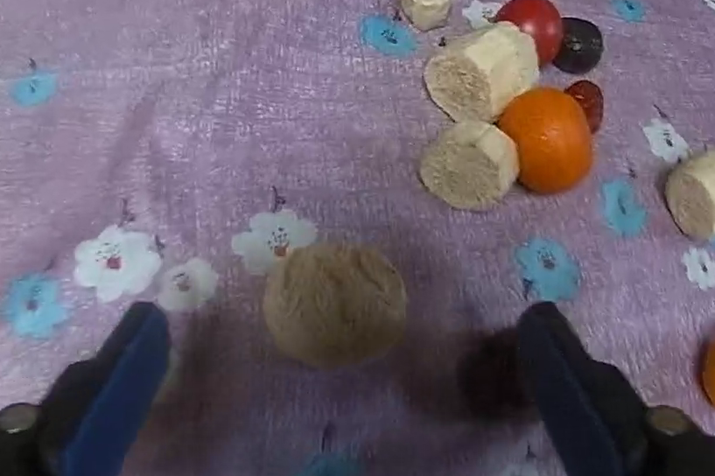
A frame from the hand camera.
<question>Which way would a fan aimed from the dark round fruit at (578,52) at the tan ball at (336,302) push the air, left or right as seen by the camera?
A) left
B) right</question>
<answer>A</answer>
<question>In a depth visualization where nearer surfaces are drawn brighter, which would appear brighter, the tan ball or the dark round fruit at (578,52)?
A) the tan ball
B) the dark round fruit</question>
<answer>A</answer>
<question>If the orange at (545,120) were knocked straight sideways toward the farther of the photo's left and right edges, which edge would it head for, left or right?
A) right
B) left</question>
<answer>B</answer>
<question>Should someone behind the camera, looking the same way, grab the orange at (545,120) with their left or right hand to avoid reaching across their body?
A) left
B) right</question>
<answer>B</answer>
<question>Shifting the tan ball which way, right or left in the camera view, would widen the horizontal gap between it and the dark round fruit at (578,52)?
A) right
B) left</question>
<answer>B</answer>
